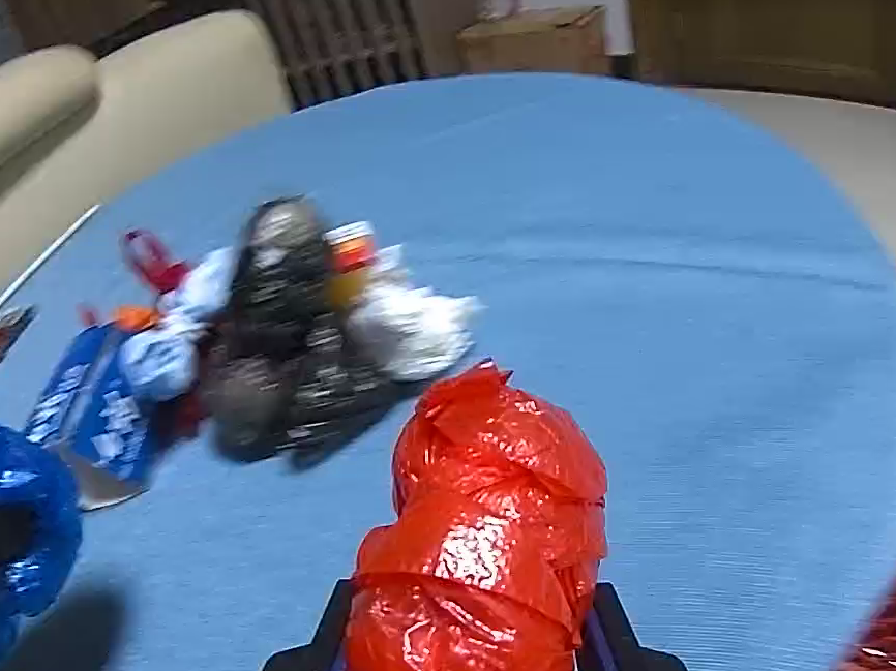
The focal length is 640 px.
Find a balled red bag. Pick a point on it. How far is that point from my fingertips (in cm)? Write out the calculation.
Where the fingertips would meet: pixel (471, 604), depth ≈ 12.9 cm
Balled red bag: pixel (488, 590), depth ≈ 9.4 cm
Ahead = object depth - fingertip depth = 9.4 - 12.9 = -3.5 cm
Right of the fingertips ≈ 0.2 cm
Down from the fingertips ≈ -1.2 cm
Total distance = sqrt(ahead^2 + right^2 + down^2) = sqrt((-3.5)^2 + 0.2^2 + (-1.2)^2) = 3.7 cm
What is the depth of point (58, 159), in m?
0.650
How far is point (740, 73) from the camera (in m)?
2.096
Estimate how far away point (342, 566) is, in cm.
23.7
